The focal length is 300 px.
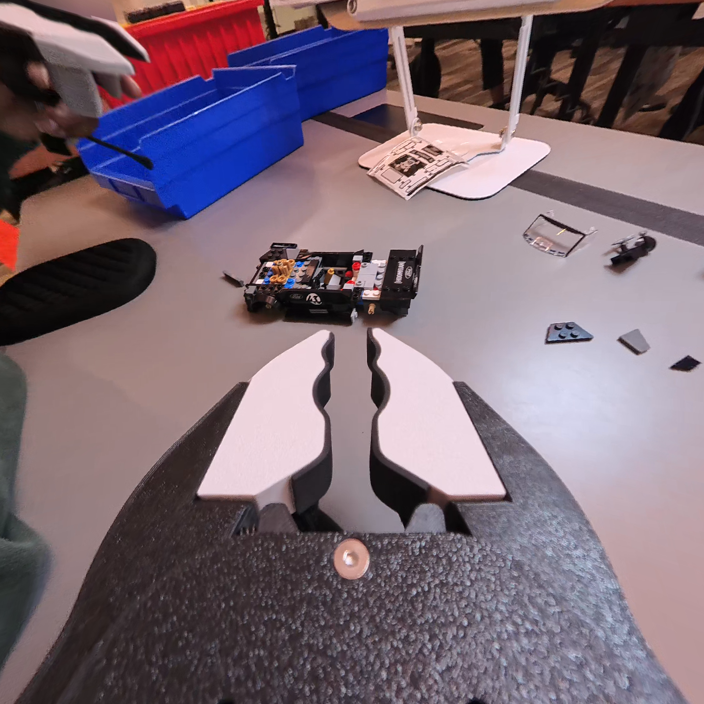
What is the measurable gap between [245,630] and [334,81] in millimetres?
805

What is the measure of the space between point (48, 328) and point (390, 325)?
356mm

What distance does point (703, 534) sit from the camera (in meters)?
0.144

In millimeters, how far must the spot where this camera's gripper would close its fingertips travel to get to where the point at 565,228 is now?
254

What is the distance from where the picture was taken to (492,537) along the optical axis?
0.056 metres

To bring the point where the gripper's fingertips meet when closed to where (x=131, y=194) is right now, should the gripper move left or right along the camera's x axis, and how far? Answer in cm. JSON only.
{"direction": "left", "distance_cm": 31.6}

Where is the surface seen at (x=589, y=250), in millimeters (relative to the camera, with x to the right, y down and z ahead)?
(217, -93, 270)

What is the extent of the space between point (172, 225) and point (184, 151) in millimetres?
96

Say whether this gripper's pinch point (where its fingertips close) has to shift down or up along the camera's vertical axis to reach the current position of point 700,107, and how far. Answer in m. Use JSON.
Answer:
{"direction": "up", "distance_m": 1.068}

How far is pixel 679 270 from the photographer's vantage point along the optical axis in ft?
0.795

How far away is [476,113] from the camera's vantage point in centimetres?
50.4

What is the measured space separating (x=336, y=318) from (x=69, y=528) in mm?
233

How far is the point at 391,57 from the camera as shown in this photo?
3.183m

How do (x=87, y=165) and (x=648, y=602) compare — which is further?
(x=87, y=165)

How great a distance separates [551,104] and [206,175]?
2.862 meters

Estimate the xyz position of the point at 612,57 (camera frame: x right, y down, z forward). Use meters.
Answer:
(2.352, -2.660, 2.663)

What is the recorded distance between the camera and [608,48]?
2.774 metres

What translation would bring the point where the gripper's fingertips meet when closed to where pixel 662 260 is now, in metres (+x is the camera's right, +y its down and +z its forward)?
(0.264, -0.070, 0.107)

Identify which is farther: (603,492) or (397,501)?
(603,492)

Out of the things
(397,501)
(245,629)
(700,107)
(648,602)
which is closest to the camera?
(245,629)

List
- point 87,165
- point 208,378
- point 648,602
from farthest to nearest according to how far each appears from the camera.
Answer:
point 87,165
point 208,378
point 648,602

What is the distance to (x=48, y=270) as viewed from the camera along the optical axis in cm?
35.4

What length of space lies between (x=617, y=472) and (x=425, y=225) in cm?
27.6

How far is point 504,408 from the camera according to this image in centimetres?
19.5

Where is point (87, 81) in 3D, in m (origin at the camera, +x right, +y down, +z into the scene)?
(-0.210, -0.214, 0.234)

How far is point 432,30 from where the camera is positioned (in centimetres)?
160.5

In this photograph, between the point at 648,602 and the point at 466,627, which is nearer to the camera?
the point at 466,627
